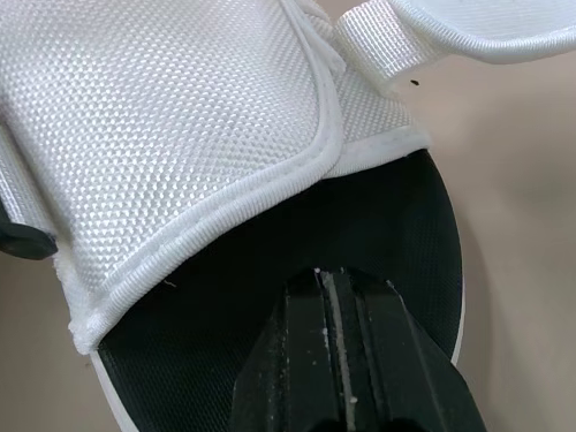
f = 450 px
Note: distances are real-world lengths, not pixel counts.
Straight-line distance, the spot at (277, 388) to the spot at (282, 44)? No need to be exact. 3 inches.
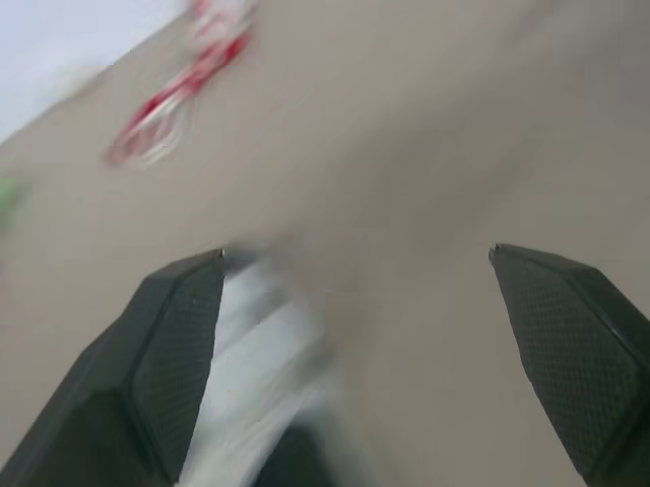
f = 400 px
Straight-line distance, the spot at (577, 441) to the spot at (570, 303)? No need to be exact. 1 inch.
